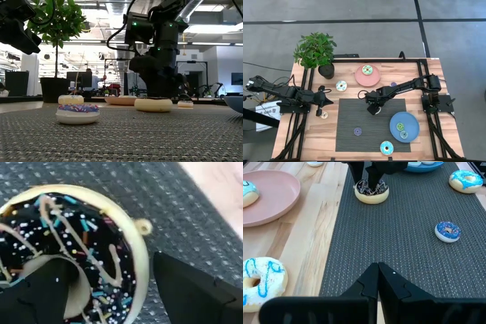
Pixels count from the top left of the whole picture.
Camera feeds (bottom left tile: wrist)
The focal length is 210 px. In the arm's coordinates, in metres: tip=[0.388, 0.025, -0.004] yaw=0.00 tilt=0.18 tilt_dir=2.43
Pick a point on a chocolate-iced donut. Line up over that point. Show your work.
Chocolate-iced donut: pixel (73, 237)
Where the gripper would land: (113, 259)
Gap right in the picture ≈ -0.015 m
Gap up in the picture ≈ 0.019 m
Picture right, in the arm's axes = (cos(yaw), sin(yaw)) = (cos(0.00), sin(0.00)) = (1.000, 0.000)
Picture up, in the arm's axes = (-sin(yaw), cos(yaw)) = (0.000, 1.000)
Move = gap right × picture right + gap up × picture up = -0.015 × (1.000, 0.000) + 0.019 × (0.000, 1.000) = (-0.015, 0.019) m
Goal = tip + move = (0.388, 0.025) + (-0.015, 0.019) = (0.373, 0.044) m
Length of the move = √((-0.015)² + 0.019²) = 0.024 m
Already lined up (within 0.02 m)? 0.024 ≥ 0.02, so no
